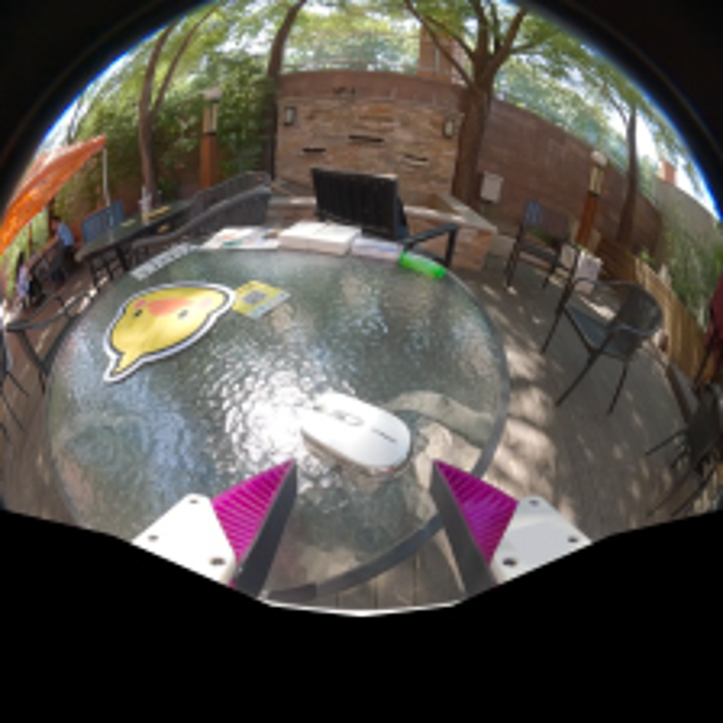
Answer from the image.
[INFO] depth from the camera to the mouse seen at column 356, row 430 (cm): 23.0
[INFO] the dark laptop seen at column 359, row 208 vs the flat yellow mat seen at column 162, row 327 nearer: flat yellow mat
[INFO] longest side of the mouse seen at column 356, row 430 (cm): 9.8
